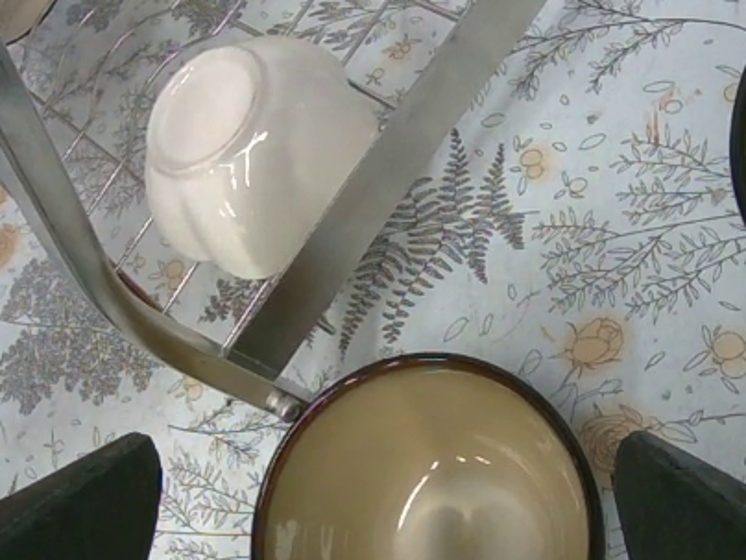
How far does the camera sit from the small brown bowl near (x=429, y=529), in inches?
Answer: 11.3 in
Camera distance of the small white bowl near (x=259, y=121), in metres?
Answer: 0.275 m
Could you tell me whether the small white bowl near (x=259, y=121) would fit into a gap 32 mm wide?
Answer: no
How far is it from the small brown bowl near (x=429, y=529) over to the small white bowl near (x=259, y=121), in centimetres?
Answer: 15.5 cm
